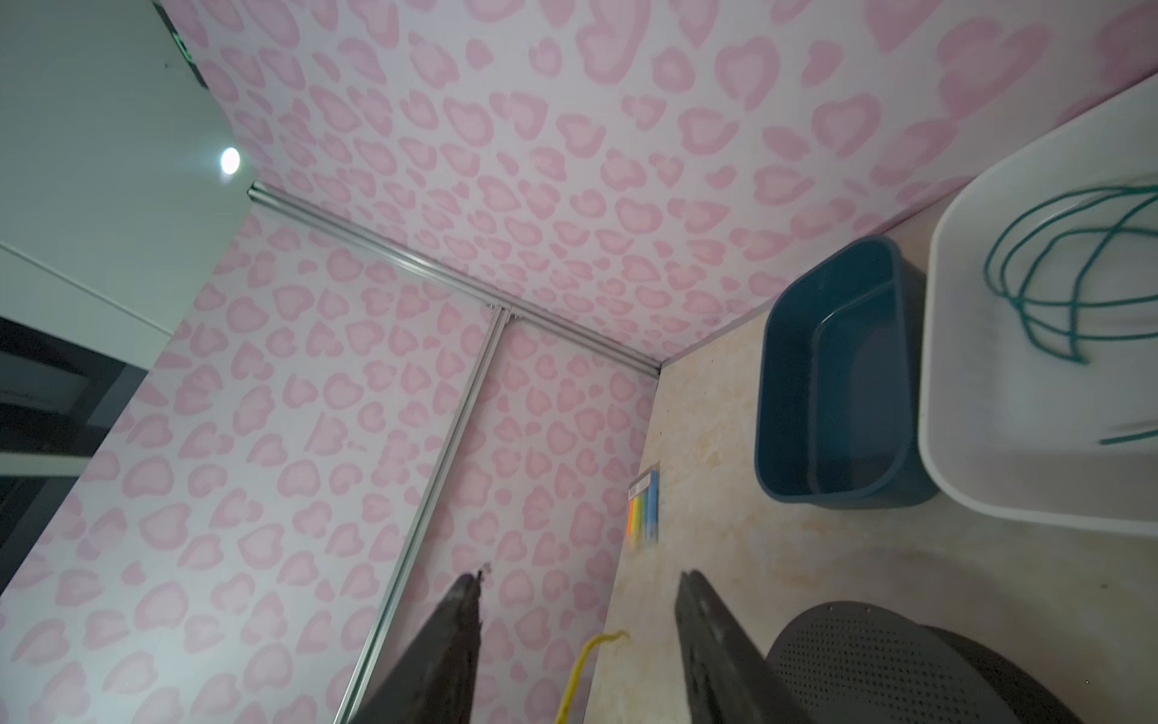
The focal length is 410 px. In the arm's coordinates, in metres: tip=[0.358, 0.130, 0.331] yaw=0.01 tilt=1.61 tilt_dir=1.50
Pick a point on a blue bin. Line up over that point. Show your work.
Blue bin: at (838, 456)
Where the gripper would land: right of the picture
Gap right in the picture ≈ -0.029 m
Gap up in the picture ≈ 0.280 m
Picture right, in the arm's axes = (cos(yaw), sin(yaw)) = (cos(0.01), sin(0.01)) = (1.000, 0.010)
Picture up, in the arm's axes = (-sin(yaw), cos(yaw)) = (-0.010, 1.000)
Move = gap right · picture right + gap up · picture up = -0.029 · (1.000, 0.010) + 0.280 · (-0.010, 1.000) = (-0.032, 0.280) m
Target = tip + move = (0.358, 0.130) + (-0.032, 0.280) = (0.326, 0.410) m
Distance to move = √((-0.032)² + 0.280²) = 0.282 m
Lined up before moving (within 0.02 m)? 0.282 ≥ 0.02, so no
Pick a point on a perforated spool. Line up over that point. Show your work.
Perforated spool: at (854, 659)
Where the gripper would land: right of the picture
Gap right in the picture ≈ -0.098 m
Gap up in the picture ≈ 0.113 m
Picture right, in the arm's axes = (cos(yaw), sin(yaw)) = (cos(0.01), sin(0.01)) = (1.000, 0.010)
Picture up, in the arm's axes = (-sin(yaw), cos(yaw)) = (-0.010, 1.000)
Move = gap right · picture right + gap up · picture up = -0.098 · (1.000, 0.010) + 0.113 · (-0.010, 1.000) = (-0.099, 0.112) m
Target = tip + move = (0.358, 0.130) + (-0.099, 0.112) = (0.259, 0.242) m
Distance to move = √((-0.099)² + 0.112²) = 0.149 m
Lined up before moving (within 0.02 m)? 0.149 ≥ 0.02, so no
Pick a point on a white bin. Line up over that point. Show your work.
White bin: at (1019, 411)
Where the gripper would land: right of the picture
Gap right in the picture ≈ 0.082 m, after correcting for the viewing angle (in raw pixels, the point is left of the landing spot)
Gap up in the picture ≈ 0.182 m
Picture right, in the arm's axes = (cos(yaw), sin(yaw)) = (cos(0.01), sin(0.01)) = (1.000, 0.010)
Picture up, in the arm's axes = (-sin(yaw), cos(yaw)) = (-0.010, 1.000)
Move = gap right · picture right + gap up · picture up = 0.082 · (1.000, 0.010) + 0.182 · (-0.010, 1.000) = (0.080, 0.183) m
Target = tip + move = (0.358, 0.130) + (0.080, 0.183) = (0.438, 0.313) m
Distance to move = √(0.080² + 0.183²) = 0.200 m
Lined up before moving (within 0.02 m)? 0.200 ≥ 0.02, so no
